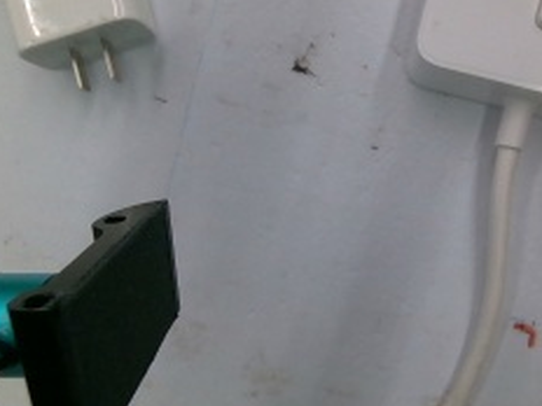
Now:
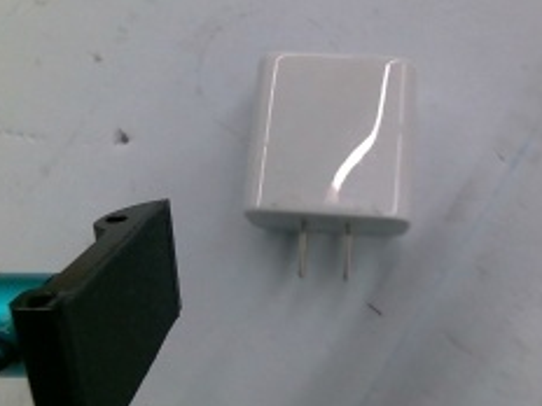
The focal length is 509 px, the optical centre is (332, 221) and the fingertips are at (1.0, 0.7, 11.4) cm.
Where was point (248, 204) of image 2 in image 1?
[19, 48]
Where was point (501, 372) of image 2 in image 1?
[260, 110]
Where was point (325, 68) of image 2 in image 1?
out of view
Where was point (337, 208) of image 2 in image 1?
[75, 27]
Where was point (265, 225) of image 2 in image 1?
[50, 64]
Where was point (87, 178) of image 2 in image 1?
out of view
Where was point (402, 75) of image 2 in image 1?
out of view
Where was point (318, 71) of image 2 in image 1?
out of view
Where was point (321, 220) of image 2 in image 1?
[79, 44]
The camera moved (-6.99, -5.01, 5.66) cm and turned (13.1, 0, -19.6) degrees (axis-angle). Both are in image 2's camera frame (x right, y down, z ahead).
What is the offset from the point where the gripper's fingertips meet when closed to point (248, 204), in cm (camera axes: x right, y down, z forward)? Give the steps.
Same point in image 1: (19, 48)
Lens distortion: small
Corrected for the turn = (19, 48) rotated by (-13.1, 0, 19.6) degrees = (93, 82)
Disparity in x = 93 − 248 = -155 px
Pixels from centre = 93 − 332 = -239 px
Depth = (focal length × move right − pixels from centre × move ahead) / disparity = (509 × (-6.99) − (-239) × 5.66) / (-155) = (-3557.91 − (-1352.74)) / (-155) = -2205.17 / (-155) = 14.2 cm
Right of the camera = (x − centre x) × depth / focal length = (248 − 332) × 14.2 / 509 = -2.3 cm
Down from the camera = (y − centre y) × depth / focal length = (204 − 221) × 14.2 / 509 = -0.5 cm
From the fingertips = (right, down, depth) − fingertips = (-2.3, -0.5, 14.2) − (1.0, 0.7, 11.4) = (-3.3, -1.2, 2.8) cm
Between the fingers? no
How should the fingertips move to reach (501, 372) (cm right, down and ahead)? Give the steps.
Same point in image 1: (260, 110)
Lens distortion: small
Corrected for the turn = (260, 110) rotated by (-13.1, 0, 19.6) degrees = (283, 209)
Disparity in x = 283 − 501 = -218 px
Pixels from centre = 283 − 332 = -49 px
Depth = (focal length × move right − pixels from centre × move ahead) / disparity = (509 × (-6.99) − (-49) × 5.66) / (-218) = (-3557.91 − (-277.34)) / (-218) = -3280.57 / (-218) = 15.0 cm
Right of the camera = (x − centre x) × depth / focal length = (501 − 332) × 15.0 / 509 = 5.0 cm
Down from the camera = (y − centre y) × depth / focal length = (372 − 221) × 15.0 / 509 = 4.4 cm
From the fingertips = (right, down, depth) − fingertips = (5.0, 4.4, 15.0) − (1.0, 0.7, 11.4) = (4.0, 3.7, 3.6) cm
Between the fingers? no
